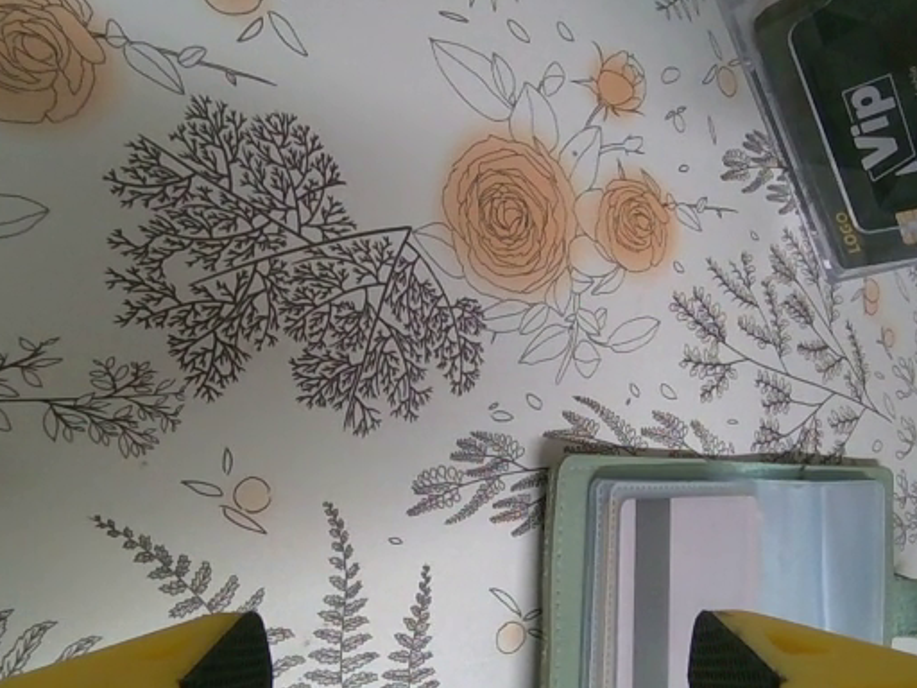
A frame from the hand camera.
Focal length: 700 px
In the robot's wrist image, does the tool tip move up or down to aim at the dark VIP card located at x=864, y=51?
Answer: Up
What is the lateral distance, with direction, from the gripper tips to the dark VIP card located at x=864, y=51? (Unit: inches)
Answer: 4.4 inches right
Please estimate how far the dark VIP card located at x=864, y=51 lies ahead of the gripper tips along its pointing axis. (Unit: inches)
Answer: Approximately 6.0 inches
